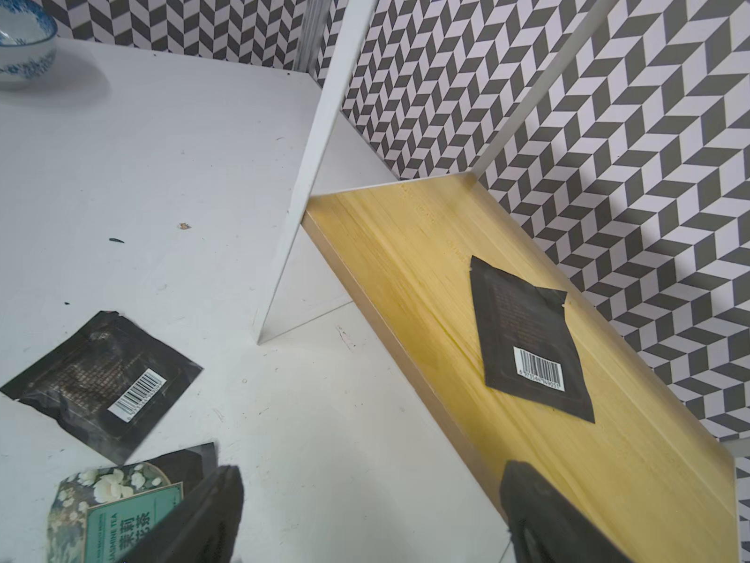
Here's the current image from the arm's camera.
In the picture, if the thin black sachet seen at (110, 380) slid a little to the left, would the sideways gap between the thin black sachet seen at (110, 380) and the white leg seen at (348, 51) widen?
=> yes
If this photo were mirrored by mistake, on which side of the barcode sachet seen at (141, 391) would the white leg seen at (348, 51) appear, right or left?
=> left
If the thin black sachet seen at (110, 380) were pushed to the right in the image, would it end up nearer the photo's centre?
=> yes
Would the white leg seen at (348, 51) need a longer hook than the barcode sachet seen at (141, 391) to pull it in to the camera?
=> no
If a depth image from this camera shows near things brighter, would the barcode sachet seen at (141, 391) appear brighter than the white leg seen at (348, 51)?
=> no
